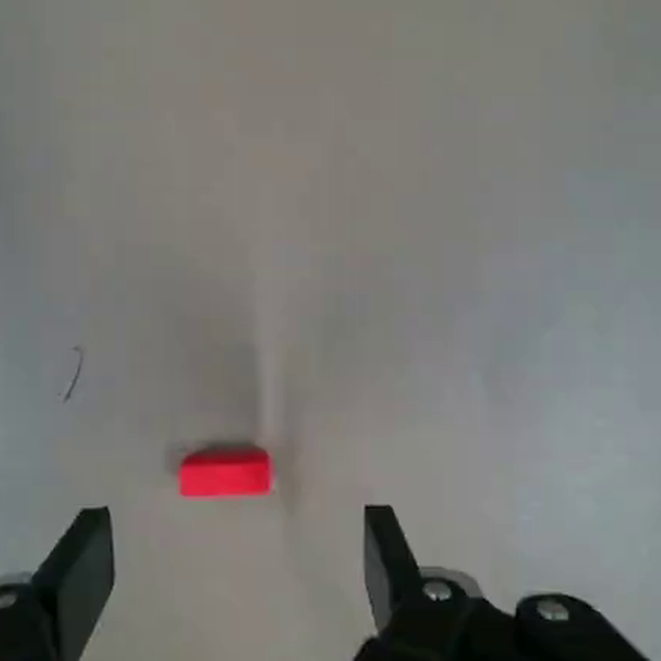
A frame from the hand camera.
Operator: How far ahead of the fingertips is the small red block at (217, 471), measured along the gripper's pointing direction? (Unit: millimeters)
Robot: About 47 millimeters
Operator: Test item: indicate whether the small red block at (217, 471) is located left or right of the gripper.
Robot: Left
